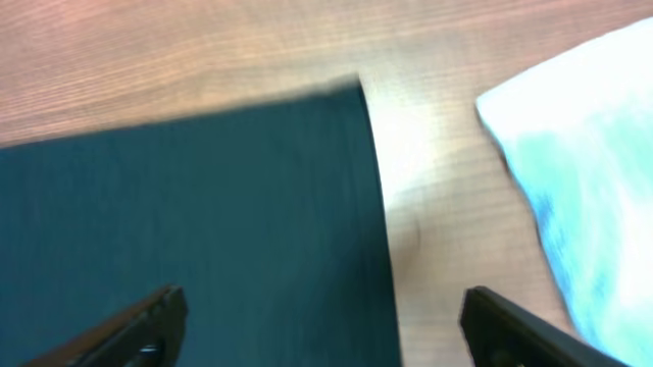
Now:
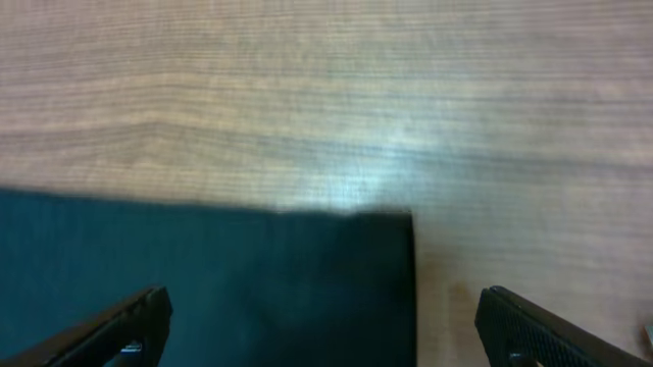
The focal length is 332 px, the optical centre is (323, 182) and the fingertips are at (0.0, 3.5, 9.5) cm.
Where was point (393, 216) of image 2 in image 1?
[347, 77]
